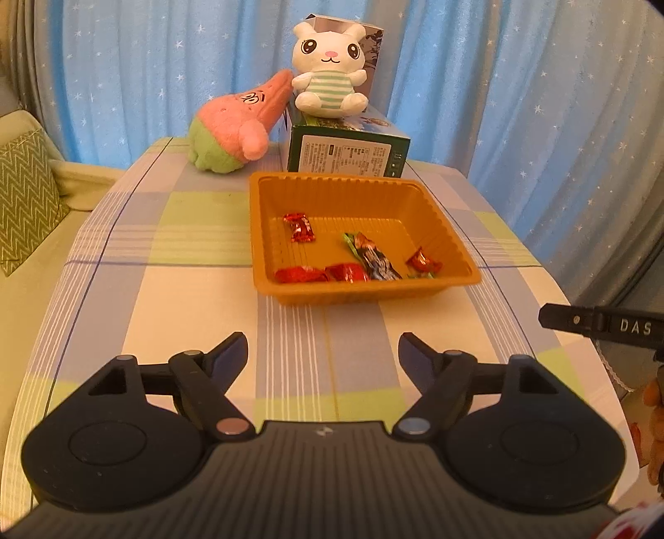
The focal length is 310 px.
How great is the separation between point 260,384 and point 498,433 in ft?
0.834

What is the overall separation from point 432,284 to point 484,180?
2.357ft

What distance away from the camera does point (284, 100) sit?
530mm

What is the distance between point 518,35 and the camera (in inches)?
20.38

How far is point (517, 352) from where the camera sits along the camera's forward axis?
34.4 cm

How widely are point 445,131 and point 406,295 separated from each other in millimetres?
602

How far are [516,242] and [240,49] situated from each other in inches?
32.55

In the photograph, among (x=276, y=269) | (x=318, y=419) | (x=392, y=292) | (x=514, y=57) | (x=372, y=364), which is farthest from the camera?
(x=514, y=57)

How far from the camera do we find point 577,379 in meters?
0.312

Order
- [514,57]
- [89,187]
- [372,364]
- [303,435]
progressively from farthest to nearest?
[89,187], [514,57], [372,364], [303,435]

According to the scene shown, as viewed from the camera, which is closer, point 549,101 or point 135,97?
point 549,101

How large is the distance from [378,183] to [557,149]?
0.697 meters

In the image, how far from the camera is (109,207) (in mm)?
412

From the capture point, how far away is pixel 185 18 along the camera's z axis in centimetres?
57.6

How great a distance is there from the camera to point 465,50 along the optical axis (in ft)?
1.922

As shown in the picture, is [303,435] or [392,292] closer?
[303,435]

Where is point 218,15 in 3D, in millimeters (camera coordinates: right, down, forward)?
(-275, -640, 576)

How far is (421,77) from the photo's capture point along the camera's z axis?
0.698 m

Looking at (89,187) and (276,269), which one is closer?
(276,269)

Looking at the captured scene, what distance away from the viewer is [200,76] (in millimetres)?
695

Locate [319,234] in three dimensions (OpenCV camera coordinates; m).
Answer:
(-0.006, -0.041, 0.442)

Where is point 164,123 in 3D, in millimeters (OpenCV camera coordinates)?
(-516, -450, 834)

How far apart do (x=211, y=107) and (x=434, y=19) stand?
1.977ft
